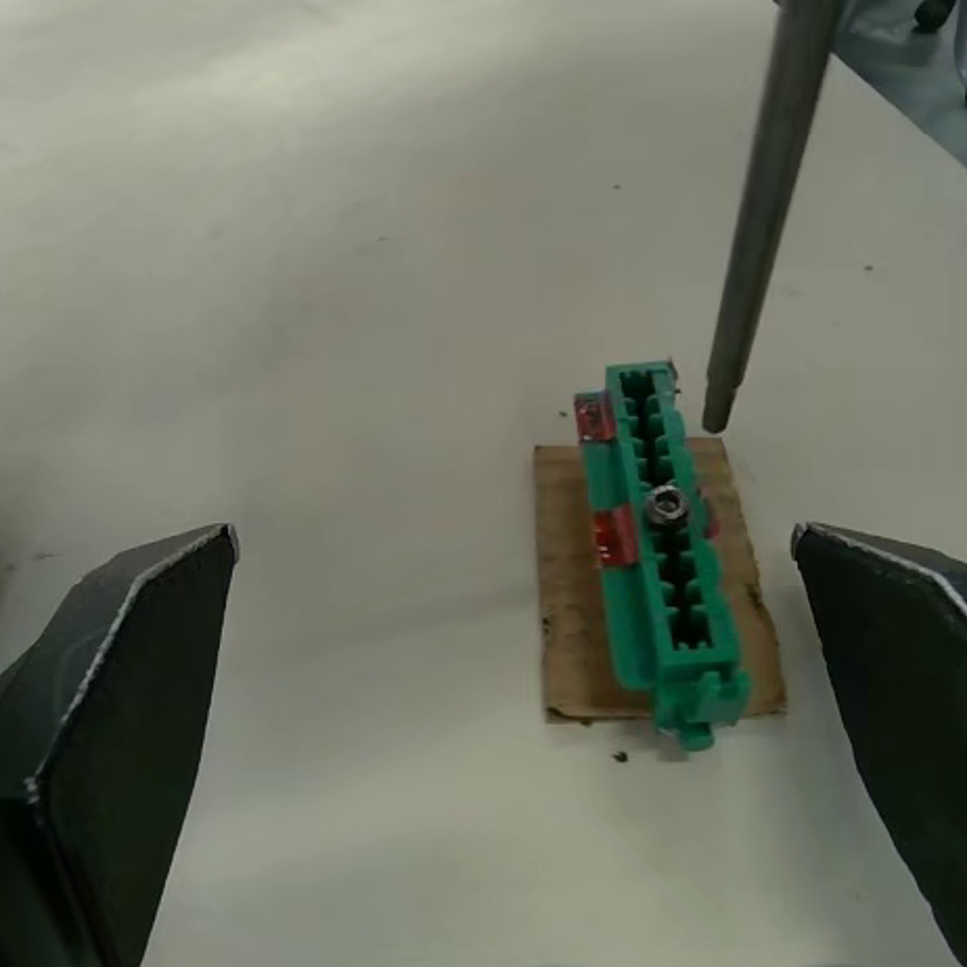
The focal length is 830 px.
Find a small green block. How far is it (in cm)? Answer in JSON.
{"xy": [670, 551], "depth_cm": 9.2}
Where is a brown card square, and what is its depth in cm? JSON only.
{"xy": [572, 626], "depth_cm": 9.8}
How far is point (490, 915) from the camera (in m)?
0.083
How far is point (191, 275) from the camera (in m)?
0.147
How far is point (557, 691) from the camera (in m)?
0.093
